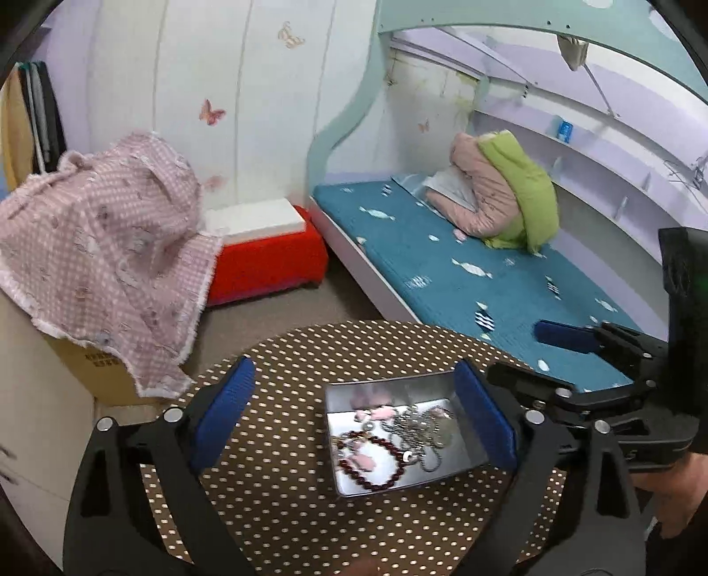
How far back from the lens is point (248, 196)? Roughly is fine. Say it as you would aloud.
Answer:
One thousand two hundred sixty-seven millimetres.
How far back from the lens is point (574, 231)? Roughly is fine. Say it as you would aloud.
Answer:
One thousand one hundred sixty-nine millimetres.
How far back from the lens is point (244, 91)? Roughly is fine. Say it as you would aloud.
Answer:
Nine hundred fourteen millimetres.
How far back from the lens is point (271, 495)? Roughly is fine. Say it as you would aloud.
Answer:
One hundred seventy-six millimetres.
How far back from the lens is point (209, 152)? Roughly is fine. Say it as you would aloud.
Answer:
One thousand nineteen millimetres.
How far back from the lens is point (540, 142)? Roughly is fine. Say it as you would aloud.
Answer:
One thousand one hundred fifty-one millimetres.
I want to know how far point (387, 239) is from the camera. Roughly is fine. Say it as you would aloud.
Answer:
One thousand sixty-eight millimetres.
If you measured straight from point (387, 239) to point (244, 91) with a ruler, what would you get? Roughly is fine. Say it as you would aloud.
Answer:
Nine hundred thirty-six millimetres.
